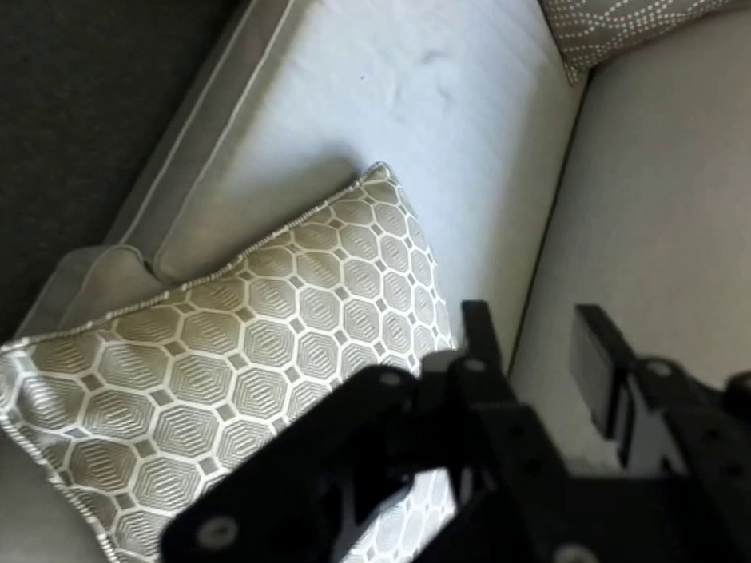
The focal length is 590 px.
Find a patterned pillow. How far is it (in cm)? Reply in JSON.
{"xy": [141, 400], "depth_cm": 46.3}
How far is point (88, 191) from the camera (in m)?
0.914
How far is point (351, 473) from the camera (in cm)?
10.2
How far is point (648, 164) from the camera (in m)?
0.951
